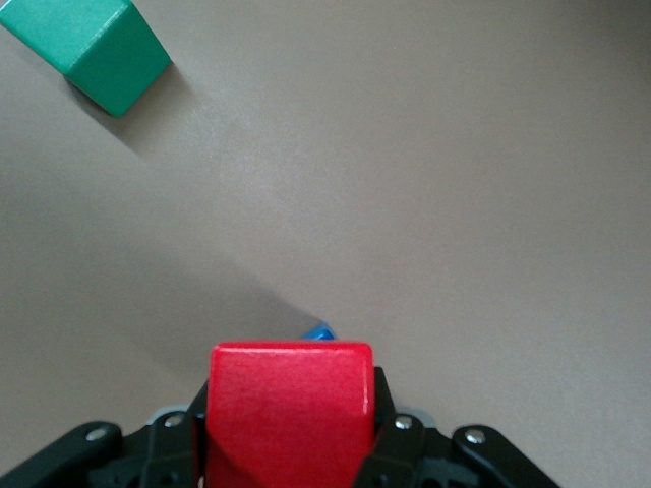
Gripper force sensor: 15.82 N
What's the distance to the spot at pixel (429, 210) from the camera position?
Roughly 22.9 centimeters
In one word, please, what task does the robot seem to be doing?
Stacking
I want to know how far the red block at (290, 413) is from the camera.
Roughly 12.1 centimeters
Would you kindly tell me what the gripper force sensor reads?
The gripper force sensor reads 15.82 N.
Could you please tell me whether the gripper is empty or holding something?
The gripper is holding a red block.
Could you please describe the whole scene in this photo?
A black gripper at the bottom of the view has a red block between its fingers, with a bit of something blue peeking out just behind it. A green block sits on the plain grey surface at the top left. The rest of the surface is empty apart from some soft shadows.
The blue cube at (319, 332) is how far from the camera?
Roughly 21.1 centimeters
